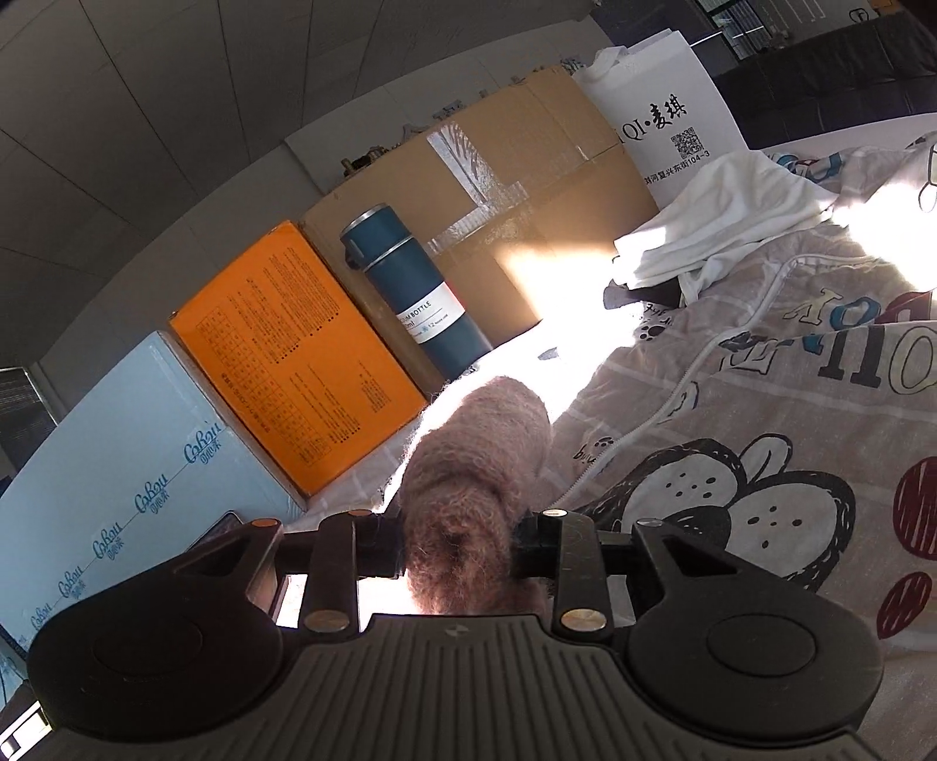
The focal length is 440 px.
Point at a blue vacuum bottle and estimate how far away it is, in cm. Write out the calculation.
Position in the image: (382, 247)
Endpoints: (357, 217), (472, 364)
Size in the image = √((472 − 357)² + (364 − 217)²) = 187 px
Actual size ≈ 19.1 cm
Depth = focal length × actual size / size in the image = 440 × 19.1 / 187 = 44.9 cm
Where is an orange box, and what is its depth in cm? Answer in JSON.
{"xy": [274, 331], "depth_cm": 47.6}
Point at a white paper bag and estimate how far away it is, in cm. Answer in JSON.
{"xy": [652, 88], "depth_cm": 48.5}
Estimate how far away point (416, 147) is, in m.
0.464
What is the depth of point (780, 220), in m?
0.265
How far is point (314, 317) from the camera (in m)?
0.482
